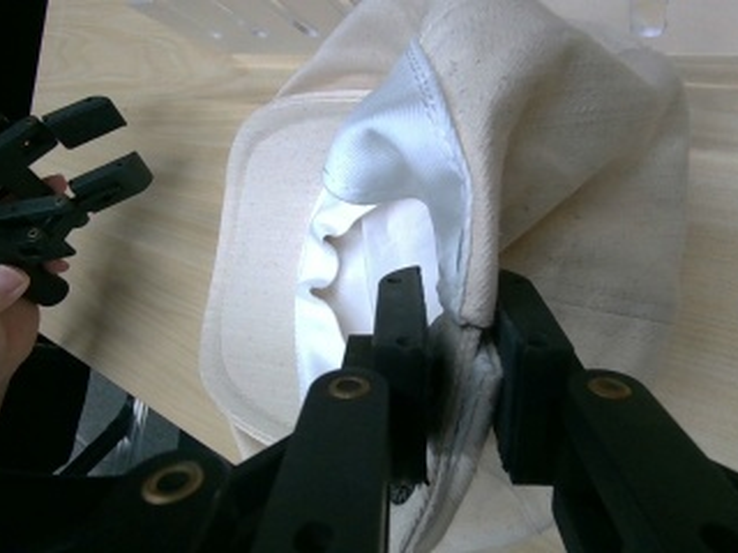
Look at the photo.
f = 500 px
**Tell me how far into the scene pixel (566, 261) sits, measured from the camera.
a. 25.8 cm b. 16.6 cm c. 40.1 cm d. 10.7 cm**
b

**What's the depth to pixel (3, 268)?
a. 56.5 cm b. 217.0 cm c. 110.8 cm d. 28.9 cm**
d

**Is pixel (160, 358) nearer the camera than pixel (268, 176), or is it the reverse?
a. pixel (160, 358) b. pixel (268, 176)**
b

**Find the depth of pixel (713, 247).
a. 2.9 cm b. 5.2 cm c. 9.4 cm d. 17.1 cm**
d

